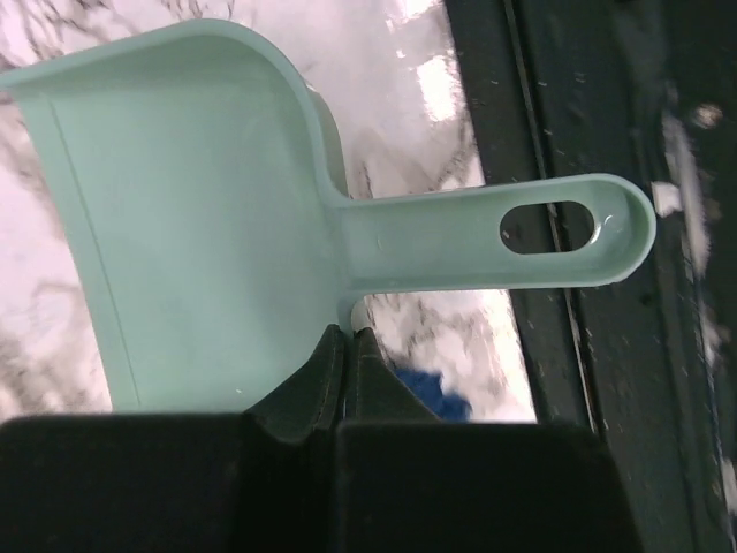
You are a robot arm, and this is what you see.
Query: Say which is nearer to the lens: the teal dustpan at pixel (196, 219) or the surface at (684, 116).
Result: The teal dustpan at pixel (196, 219) sits closer.
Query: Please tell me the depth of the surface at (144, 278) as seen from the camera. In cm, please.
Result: Approximately 19.7 centimetres.
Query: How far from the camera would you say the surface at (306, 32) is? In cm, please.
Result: It's roughly 20.6 centimetres from the lens.
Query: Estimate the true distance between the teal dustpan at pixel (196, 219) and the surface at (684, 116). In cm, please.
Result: Estimated: 23.3 centimetres.
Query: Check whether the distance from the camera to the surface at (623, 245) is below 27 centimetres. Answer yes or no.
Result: yes
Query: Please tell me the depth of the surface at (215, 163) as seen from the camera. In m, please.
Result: It's roughly 0.170 metres from the lens.
